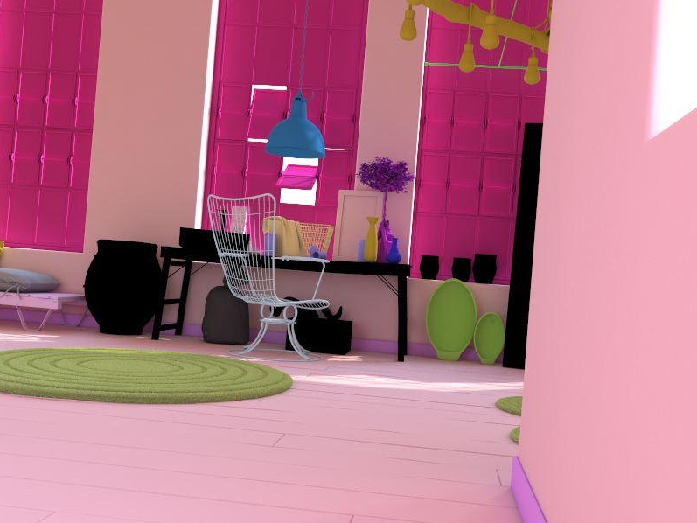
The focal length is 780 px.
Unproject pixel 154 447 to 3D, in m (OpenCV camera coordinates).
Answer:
(-0.70, 0.67, 2.81)

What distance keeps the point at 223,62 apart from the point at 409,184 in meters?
2.23

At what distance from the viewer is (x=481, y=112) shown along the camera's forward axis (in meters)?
7.34

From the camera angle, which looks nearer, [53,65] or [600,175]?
[600,175]

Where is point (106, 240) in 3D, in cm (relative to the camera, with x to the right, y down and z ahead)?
(-214, -19, 689)

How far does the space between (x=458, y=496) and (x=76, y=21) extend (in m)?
6.95

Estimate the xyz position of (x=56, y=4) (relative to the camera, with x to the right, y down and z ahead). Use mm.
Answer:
(-2942, -2585, 7868)

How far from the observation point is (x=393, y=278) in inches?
282

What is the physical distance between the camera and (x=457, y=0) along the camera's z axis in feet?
24.3

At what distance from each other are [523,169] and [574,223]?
5.29 m

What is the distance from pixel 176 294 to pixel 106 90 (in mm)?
2095

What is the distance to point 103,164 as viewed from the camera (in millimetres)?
7531

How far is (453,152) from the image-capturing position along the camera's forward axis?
735 cm

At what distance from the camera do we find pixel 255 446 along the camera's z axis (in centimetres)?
296

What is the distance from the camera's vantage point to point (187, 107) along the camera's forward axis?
7.45 m

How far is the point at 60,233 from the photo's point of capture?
25.6 feet

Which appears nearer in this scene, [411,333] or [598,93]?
[598,93]

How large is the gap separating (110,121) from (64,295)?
1.75 m

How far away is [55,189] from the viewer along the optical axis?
25.6 ft

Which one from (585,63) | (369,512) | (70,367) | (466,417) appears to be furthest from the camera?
(70,367)

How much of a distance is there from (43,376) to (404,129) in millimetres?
4269

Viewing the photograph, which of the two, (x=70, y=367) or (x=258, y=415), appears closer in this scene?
(x=258, y=415)

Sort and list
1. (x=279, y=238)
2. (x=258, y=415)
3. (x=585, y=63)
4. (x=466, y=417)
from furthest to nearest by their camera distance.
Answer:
(x=279, y=238) > (x=466, y=417) > (x=258, y=415) > (x=585, y=63)
